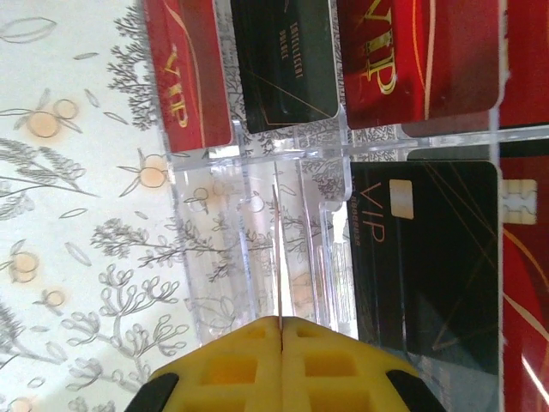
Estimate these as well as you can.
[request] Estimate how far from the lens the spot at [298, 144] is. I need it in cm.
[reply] Roughly 15.8 centimeters.
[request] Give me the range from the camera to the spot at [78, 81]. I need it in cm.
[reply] Approximately 13.8 centimeters.
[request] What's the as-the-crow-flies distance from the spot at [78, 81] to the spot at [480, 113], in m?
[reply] Roughly 0.147 meters in a straight line.
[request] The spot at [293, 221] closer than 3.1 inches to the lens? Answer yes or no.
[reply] No
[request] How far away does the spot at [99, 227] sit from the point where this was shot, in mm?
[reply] Somewhere near 148 millimeters.
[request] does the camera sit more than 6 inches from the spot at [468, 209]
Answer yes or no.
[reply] No
